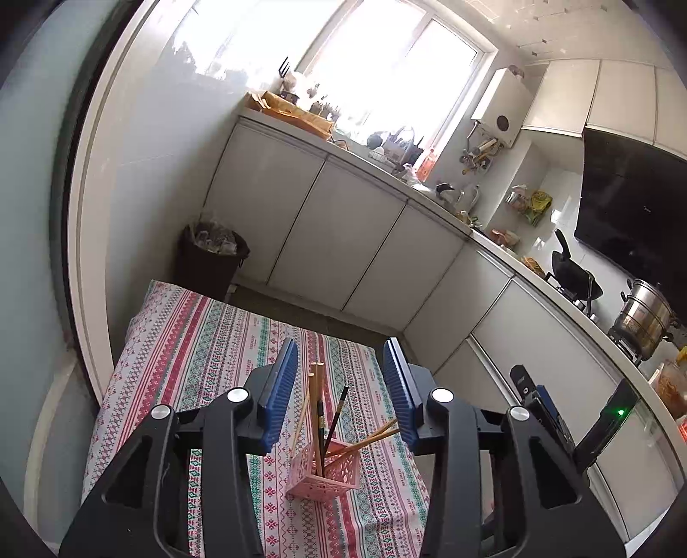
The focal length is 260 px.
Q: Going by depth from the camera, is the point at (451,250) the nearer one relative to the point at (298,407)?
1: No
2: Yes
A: 1: No
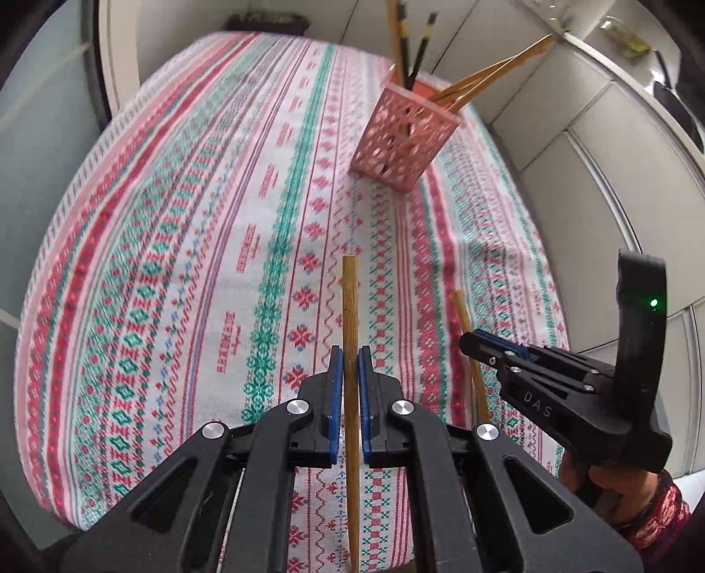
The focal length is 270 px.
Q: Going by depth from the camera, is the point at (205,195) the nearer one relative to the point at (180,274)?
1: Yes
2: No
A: 2: No
